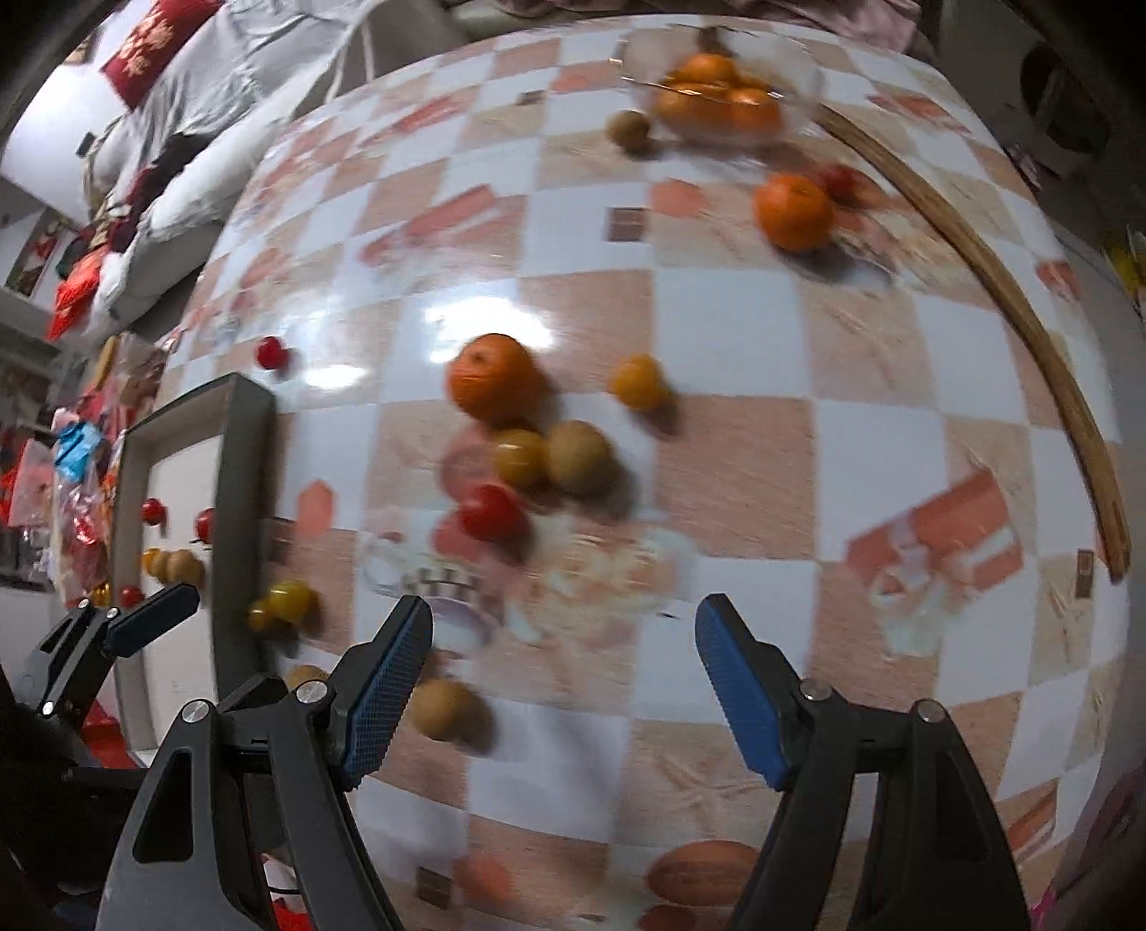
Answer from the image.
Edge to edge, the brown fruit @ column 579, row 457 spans 1 inch.
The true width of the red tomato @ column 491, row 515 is 1 inch.
